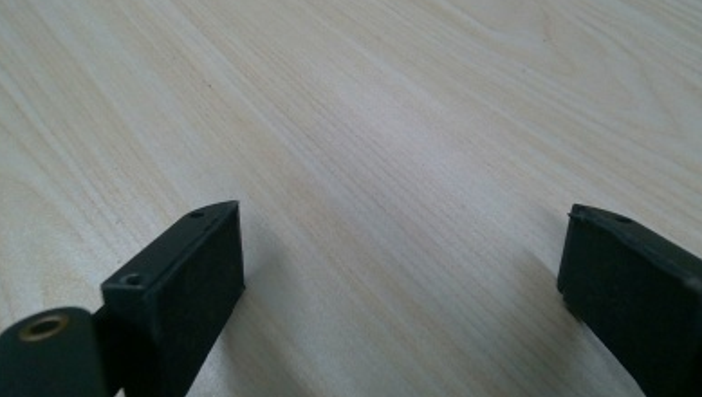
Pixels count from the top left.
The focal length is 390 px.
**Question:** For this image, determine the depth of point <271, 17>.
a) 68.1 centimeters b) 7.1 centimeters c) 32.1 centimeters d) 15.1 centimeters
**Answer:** d)

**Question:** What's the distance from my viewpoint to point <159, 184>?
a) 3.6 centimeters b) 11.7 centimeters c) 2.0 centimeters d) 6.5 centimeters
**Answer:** b)

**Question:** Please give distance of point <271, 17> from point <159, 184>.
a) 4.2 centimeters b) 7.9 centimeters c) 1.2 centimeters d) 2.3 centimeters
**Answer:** b)

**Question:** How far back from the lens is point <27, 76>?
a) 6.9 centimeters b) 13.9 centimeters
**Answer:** b)

